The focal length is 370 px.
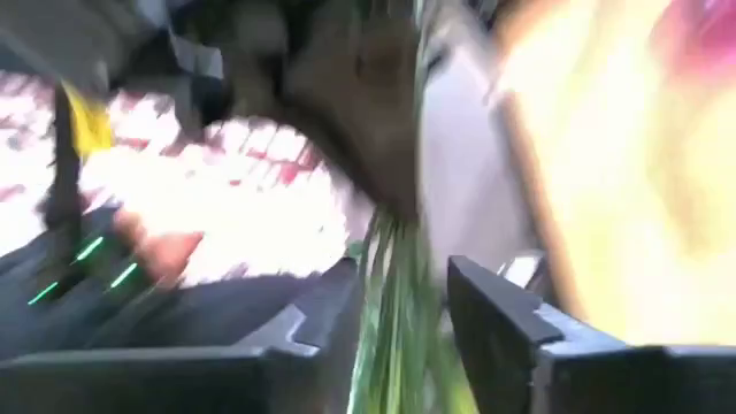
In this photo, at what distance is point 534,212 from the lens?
0.437 meters

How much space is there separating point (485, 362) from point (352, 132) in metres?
0.083

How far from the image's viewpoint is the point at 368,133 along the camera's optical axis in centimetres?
13.0

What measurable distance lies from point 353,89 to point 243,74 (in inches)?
1.66

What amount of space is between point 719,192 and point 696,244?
0.045 meters

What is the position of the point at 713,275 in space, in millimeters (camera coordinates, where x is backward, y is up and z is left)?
(-301, -55, -274)

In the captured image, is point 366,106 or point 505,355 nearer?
point 505,355

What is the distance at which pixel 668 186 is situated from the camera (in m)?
0.329

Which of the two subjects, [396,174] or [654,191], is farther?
[654,191]

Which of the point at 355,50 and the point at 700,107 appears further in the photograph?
the point at 700,107

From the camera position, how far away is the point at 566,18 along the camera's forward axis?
413 mm

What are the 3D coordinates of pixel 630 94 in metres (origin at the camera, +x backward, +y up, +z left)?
(-0.357, 0.109, -0.246)

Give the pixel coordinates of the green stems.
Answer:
(389, 305)

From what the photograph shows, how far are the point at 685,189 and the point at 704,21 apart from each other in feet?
0.462

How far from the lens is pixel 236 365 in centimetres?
3.5

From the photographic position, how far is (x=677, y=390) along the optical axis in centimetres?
3.7

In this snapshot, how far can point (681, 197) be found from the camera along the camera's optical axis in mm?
321

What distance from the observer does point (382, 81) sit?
124 millimetres
